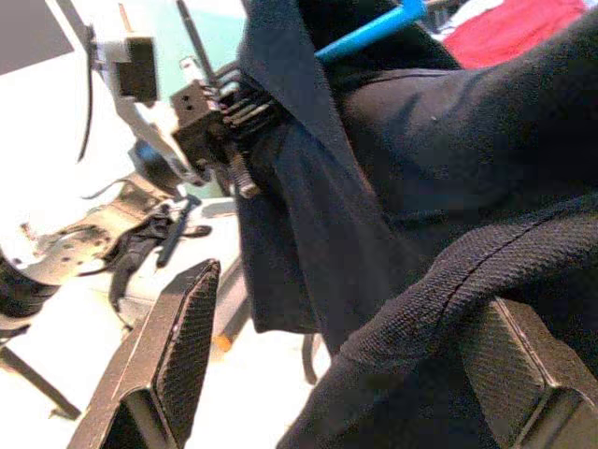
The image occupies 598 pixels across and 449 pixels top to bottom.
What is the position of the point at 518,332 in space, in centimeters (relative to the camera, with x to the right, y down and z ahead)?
(4.3, 2.3, 7.5)

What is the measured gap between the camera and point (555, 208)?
0.09 m

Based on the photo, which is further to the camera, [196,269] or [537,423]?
[196,269]

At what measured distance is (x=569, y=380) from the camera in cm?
6.7

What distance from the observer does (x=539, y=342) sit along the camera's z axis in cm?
7.3

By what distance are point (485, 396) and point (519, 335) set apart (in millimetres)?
19

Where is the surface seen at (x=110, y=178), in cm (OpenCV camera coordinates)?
(-13.4, -2.8, 26.6)

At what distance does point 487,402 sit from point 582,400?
0.069 feet

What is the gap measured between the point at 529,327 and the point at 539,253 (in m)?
0.02

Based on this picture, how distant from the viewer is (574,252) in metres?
0.08

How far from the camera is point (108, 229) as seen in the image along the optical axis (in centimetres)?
27.7

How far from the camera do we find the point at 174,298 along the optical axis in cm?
8.6

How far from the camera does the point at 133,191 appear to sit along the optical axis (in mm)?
269

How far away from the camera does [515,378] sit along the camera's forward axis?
0.245ft

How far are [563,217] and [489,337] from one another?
31 mm

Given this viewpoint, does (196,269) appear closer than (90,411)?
No

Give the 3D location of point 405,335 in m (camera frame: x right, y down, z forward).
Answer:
(0.027, 0.031, 0.099)

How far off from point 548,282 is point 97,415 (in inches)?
3.73

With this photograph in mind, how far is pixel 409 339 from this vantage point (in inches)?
3.90

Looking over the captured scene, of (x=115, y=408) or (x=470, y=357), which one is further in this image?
(x=470, y=357)

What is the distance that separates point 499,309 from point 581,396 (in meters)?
0.02
